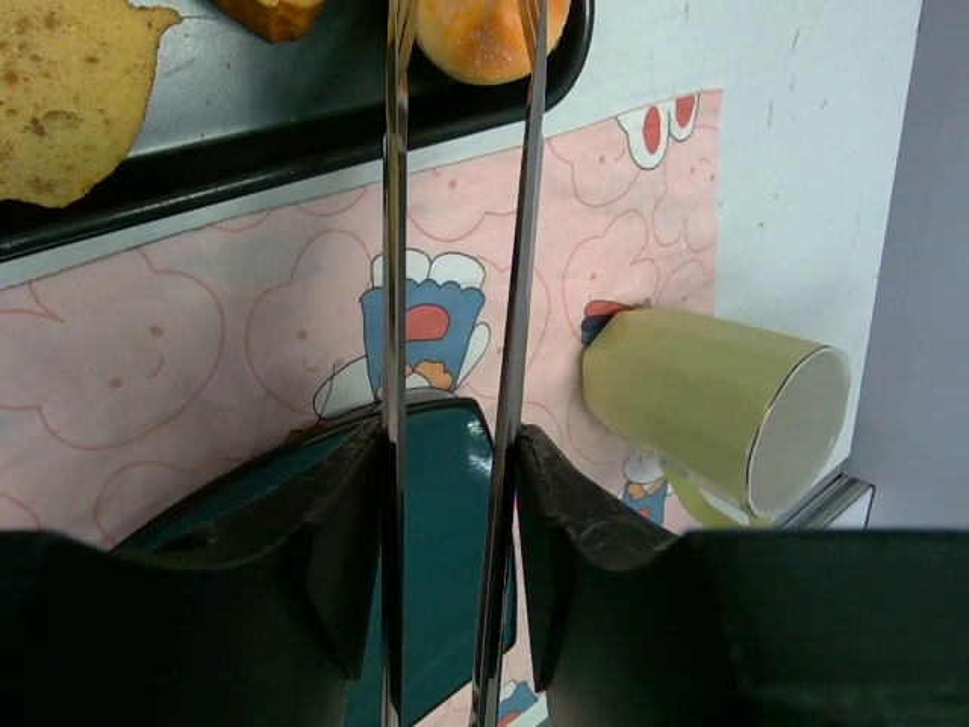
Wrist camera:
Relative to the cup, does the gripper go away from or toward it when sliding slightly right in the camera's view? Toward
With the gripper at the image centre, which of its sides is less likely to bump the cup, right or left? Left
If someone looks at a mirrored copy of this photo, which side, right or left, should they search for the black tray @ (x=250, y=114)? Right
